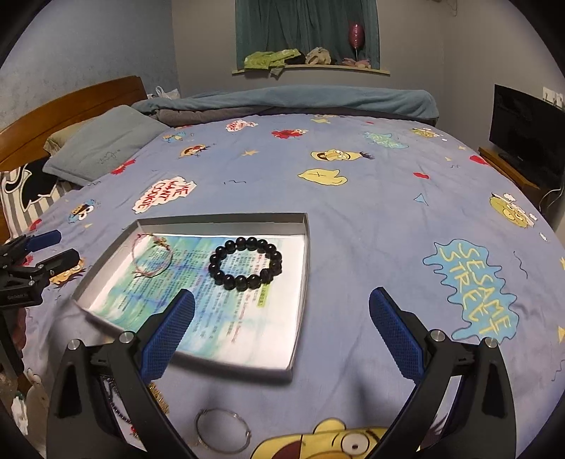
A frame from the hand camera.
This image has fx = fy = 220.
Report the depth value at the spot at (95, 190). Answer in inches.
20.8 in

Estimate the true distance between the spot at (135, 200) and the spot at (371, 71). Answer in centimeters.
231.8 cm

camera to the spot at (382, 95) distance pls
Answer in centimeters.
87.8 cm

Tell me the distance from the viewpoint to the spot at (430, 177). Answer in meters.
0.394 m

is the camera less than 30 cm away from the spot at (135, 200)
no

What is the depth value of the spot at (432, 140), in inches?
24.2 in

